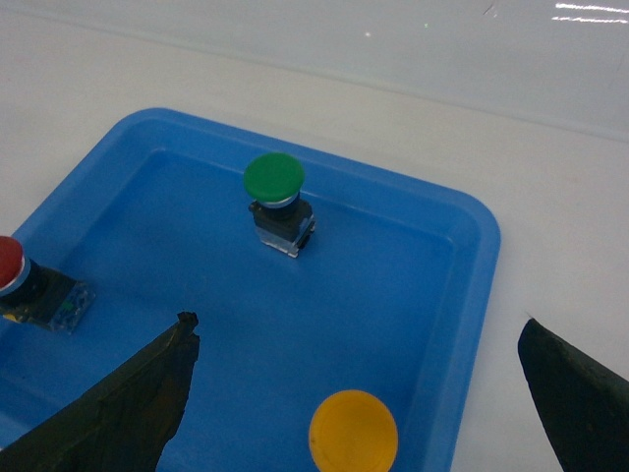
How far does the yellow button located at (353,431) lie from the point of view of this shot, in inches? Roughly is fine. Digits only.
7
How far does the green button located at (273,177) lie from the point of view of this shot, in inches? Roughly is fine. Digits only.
10
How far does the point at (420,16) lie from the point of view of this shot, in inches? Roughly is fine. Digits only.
15
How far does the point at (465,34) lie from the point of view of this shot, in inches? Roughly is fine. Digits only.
14
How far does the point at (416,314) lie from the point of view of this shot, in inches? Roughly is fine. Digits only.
11
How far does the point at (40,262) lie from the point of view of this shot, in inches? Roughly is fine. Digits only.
12
